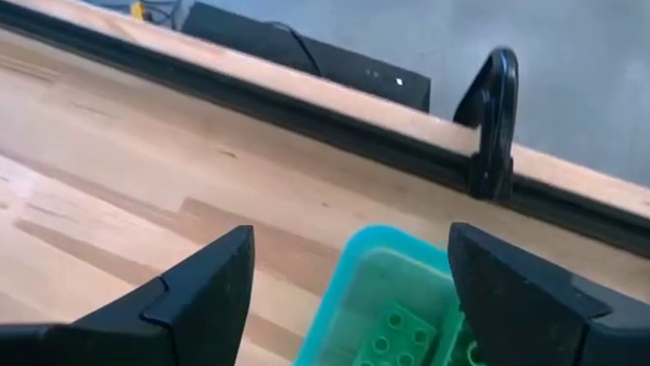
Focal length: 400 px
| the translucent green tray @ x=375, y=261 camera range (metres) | 0.266 |
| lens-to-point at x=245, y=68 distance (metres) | 0.299 |
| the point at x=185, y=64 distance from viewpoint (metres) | 0.298 |
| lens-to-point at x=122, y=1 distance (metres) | 1.320 |
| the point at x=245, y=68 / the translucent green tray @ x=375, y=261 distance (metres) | 0.170 |
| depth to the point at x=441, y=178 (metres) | 0.258 |
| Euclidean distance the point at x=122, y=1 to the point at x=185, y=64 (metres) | 1.287 |
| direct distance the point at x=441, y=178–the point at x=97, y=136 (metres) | 0.255 |
